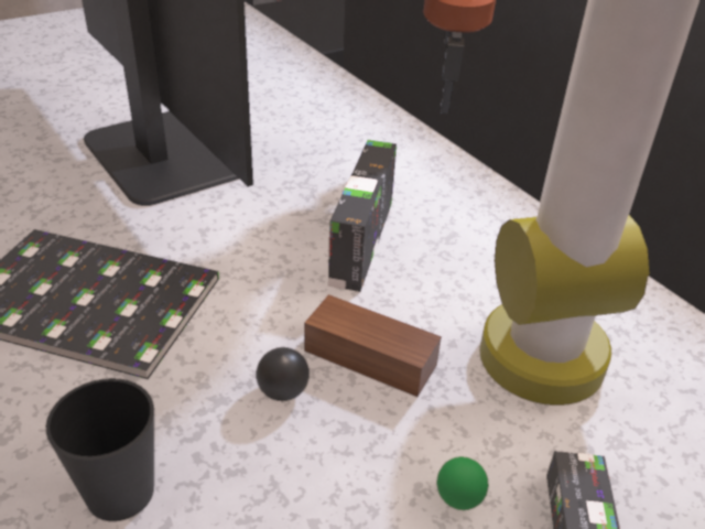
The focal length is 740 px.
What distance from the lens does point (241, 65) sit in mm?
732

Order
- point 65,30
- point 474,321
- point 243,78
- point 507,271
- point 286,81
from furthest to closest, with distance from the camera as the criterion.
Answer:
point 65,30 → point 286,81 → point 474,321 → point 243,78 → point 507,271

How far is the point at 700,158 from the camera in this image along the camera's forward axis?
3.741ft

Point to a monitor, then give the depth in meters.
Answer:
(183, 77), 0.872 meters

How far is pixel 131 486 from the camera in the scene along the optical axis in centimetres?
56.7

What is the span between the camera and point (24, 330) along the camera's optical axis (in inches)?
29.17

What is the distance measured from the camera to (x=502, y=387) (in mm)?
716

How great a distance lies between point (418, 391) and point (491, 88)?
94.2cm

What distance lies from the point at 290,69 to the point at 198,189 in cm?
41.2

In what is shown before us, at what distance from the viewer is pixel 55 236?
86.5 cm

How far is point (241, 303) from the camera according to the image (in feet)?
2.640

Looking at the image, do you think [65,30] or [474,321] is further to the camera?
[65,30]

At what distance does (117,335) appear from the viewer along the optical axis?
740 millimetres

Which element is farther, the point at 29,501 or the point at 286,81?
the point at 286,81

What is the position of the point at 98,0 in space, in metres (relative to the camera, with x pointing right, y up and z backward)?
(-0.361, 0.375, -1.049)

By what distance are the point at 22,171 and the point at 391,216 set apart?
1.650ft

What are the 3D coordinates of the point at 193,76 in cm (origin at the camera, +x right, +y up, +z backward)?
(-18.2, 21.5, -84.5)

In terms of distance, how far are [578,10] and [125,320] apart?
923 mm

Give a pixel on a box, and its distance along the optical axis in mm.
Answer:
[361, 216], 785 mm

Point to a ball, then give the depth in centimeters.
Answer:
[462, 483], 58.8 centimeters
